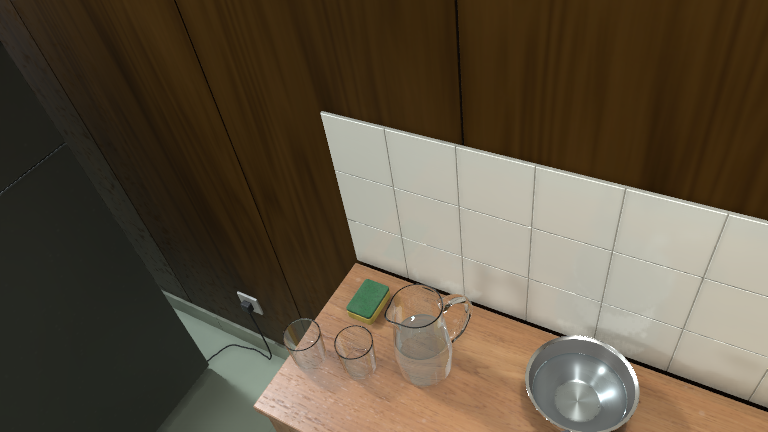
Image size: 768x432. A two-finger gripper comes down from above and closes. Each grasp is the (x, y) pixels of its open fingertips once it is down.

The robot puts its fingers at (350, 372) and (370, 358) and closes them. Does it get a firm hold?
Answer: No

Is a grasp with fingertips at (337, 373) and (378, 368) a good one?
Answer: No

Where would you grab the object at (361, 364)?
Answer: [[337, 362], [378, 359]]

